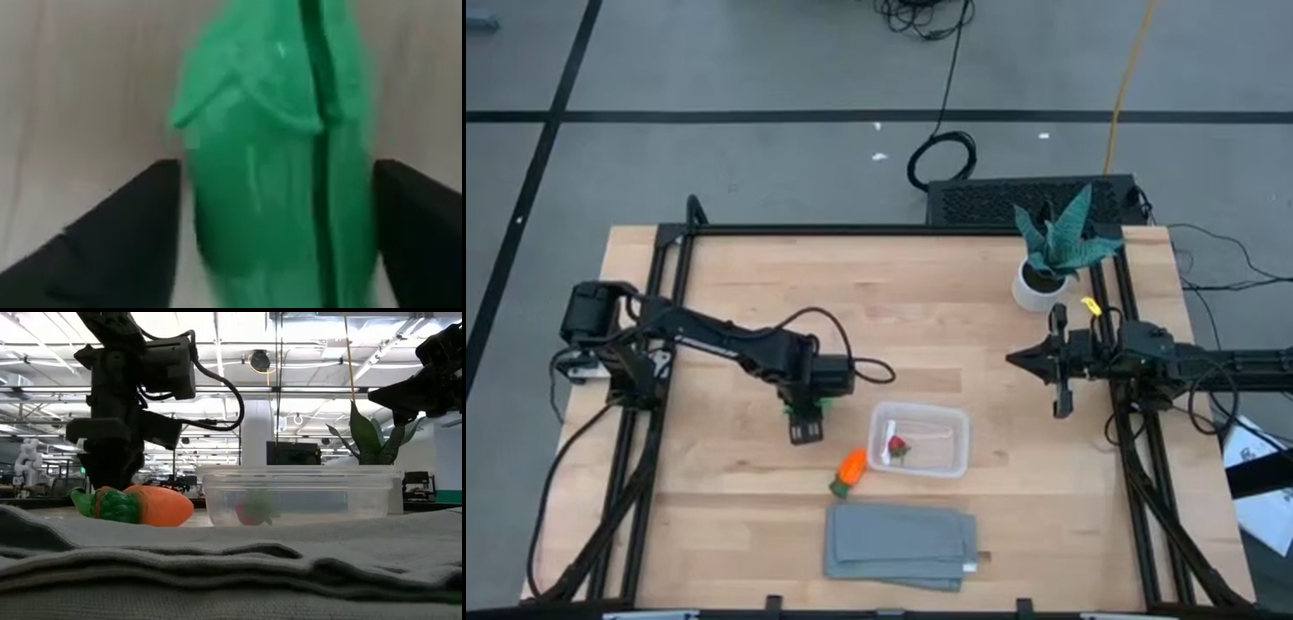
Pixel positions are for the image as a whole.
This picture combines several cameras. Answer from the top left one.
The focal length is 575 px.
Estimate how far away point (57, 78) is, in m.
0.11
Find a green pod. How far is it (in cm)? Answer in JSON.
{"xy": [282, 174], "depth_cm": 9.0}
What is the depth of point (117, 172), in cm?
11.4
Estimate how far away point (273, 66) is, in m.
0.09
